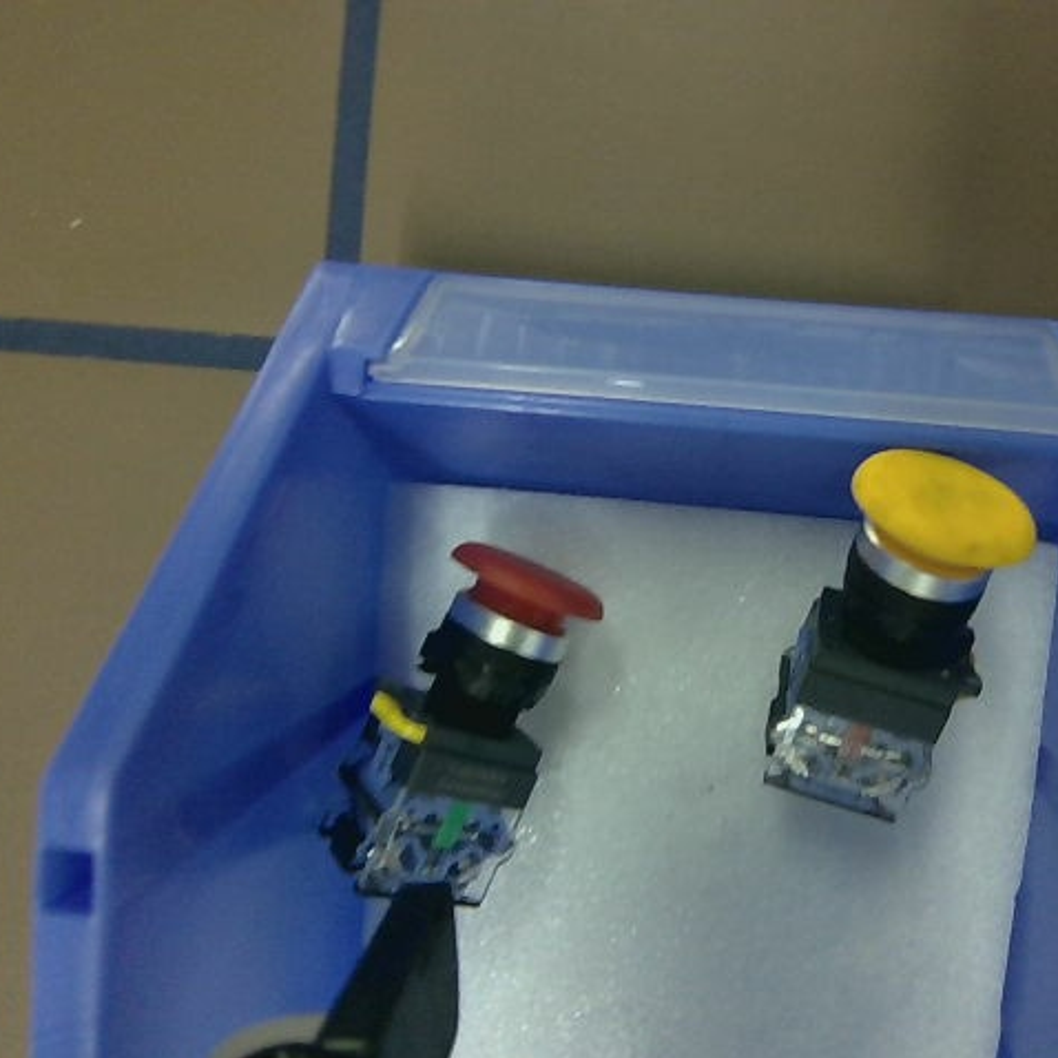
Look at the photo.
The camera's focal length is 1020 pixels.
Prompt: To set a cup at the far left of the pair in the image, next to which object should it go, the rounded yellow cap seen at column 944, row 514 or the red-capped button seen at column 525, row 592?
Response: The red-capped button.

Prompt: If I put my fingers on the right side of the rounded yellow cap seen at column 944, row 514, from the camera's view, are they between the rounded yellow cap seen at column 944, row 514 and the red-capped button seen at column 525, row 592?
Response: No.

